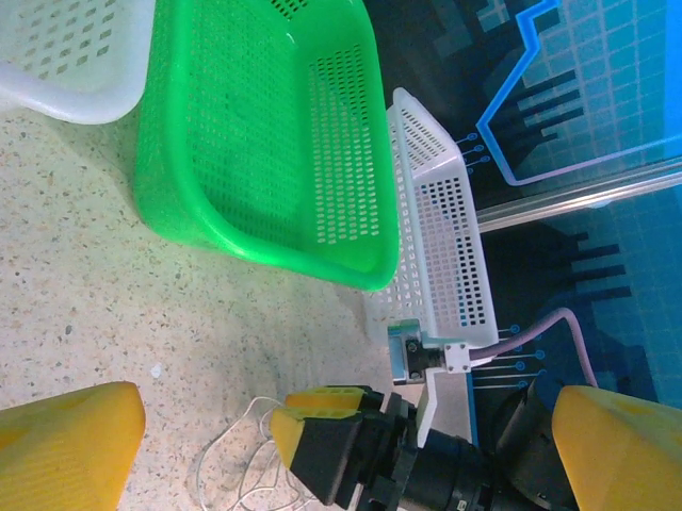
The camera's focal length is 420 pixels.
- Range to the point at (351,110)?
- 47.3 cm
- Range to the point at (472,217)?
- 68.2 cm
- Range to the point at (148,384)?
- 27.6 cm
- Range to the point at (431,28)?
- 54.2 cm
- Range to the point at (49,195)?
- 25.0 cm
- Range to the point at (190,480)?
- 28.5 cm
